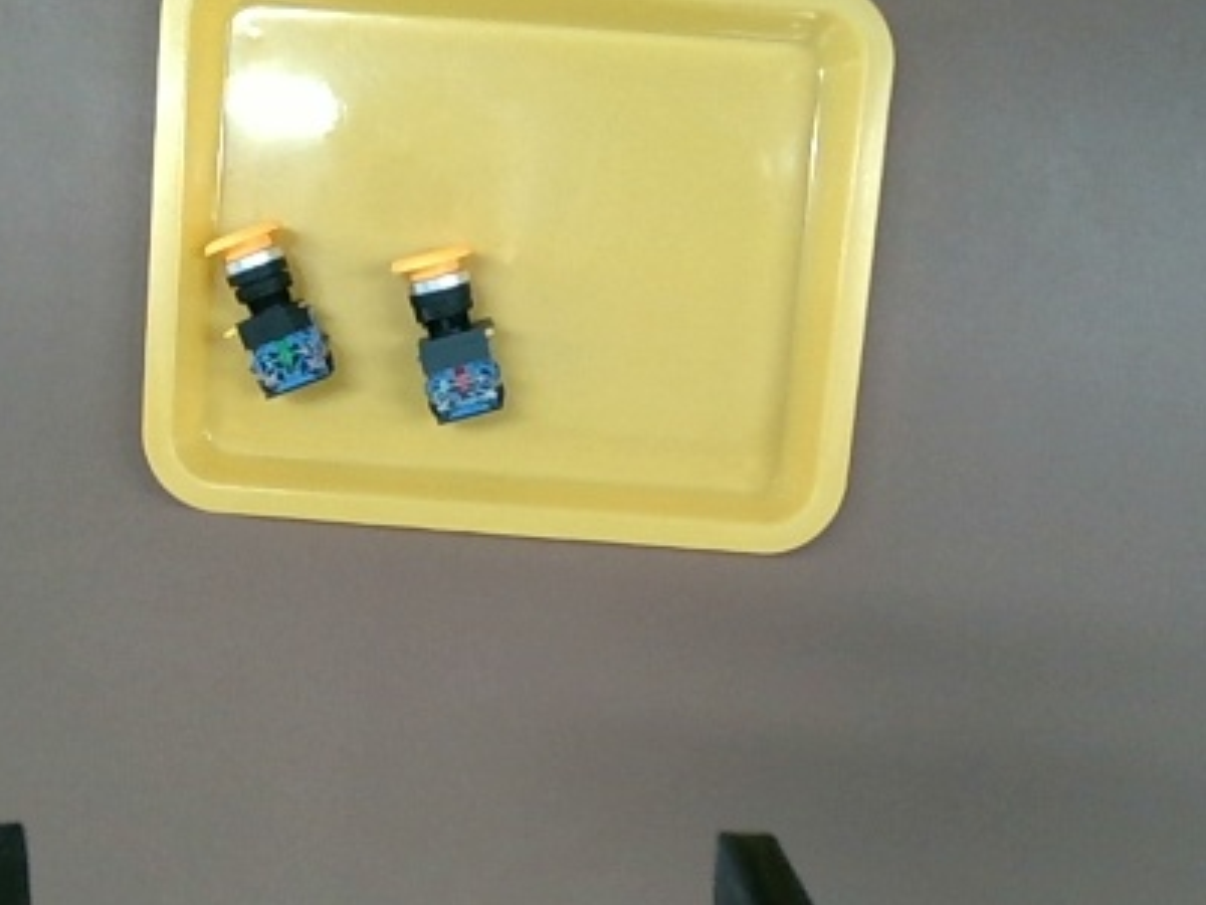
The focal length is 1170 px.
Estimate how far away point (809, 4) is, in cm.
52.8
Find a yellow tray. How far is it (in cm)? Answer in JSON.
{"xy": [643, 140], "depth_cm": 56.0}
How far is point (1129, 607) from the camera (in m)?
0.582
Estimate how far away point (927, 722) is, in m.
0.591
